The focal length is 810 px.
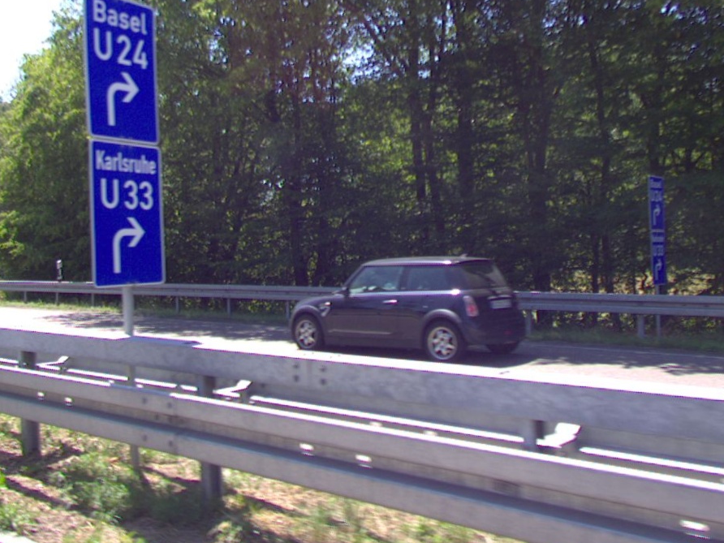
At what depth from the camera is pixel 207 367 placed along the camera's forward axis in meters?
11.1

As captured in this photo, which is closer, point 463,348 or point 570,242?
point 463,348

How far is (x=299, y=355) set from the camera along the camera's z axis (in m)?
12.3

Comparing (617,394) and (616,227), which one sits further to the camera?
(616,227)

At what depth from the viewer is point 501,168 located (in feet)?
61.7

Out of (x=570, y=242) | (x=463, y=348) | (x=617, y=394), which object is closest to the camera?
(x=617, y=394)

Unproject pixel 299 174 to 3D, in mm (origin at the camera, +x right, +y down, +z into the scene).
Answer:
(-1961, -2938, 25069)

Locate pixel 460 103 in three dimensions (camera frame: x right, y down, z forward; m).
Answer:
(2.72, -4.52, 22.40)

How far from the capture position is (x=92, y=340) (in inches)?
594

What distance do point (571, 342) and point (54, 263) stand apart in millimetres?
23108

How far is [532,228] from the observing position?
18171mm

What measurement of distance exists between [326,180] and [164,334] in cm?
799

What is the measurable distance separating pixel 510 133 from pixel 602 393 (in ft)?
36.2

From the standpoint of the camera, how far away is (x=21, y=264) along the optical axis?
2938cm

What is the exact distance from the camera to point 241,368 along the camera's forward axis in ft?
36.4

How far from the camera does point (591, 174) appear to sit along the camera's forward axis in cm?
1784

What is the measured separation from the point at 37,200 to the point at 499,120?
20.4 meters

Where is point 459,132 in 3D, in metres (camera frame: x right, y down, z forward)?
(2.96, -4.09, 24.55)

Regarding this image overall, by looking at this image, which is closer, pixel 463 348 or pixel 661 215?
pixel 463 348

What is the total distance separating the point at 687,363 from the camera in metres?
10.8

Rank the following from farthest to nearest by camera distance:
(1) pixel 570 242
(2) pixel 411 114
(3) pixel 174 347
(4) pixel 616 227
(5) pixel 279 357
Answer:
(2) pixel 411 114
(1) pixel 570 242
(4) pixel 616 227
(3) pixel 174 347
(5) pixel 279 357

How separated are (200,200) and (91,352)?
14.1m

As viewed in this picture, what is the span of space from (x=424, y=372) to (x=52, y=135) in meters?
23.8
